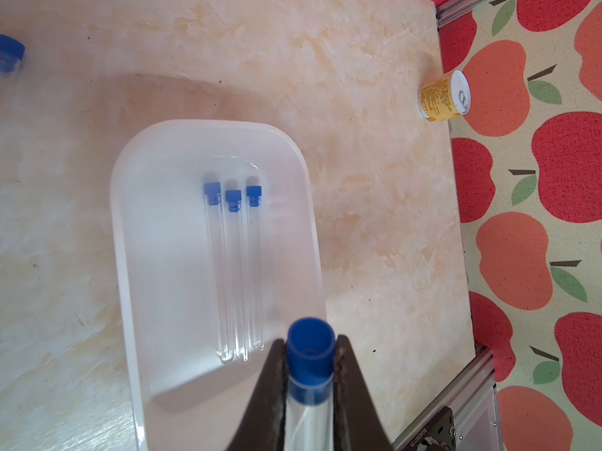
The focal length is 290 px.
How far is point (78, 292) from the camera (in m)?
0.219
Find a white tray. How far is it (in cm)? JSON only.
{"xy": [192, 394], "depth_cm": 25.9}
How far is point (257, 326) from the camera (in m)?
0.304
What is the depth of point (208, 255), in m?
0.278
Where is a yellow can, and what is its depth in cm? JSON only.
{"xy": [442, 96], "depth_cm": 51.7}
